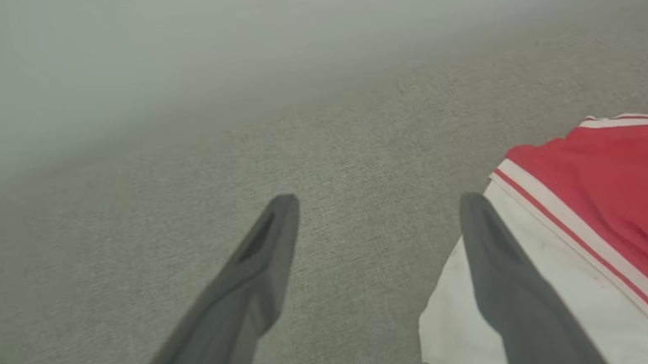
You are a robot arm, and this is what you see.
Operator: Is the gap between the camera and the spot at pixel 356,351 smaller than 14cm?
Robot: Nope
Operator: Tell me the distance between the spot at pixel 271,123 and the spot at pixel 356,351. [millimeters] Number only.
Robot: 195
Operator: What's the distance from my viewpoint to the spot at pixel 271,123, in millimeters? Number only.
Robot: 346
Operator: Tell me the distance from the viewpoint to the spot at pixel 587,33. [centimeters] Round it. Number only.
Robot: 34
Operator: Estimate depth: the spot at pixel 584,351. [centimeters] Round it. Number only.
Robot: 6
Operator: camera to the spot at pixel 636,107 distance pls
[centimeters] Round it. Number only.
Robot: 27
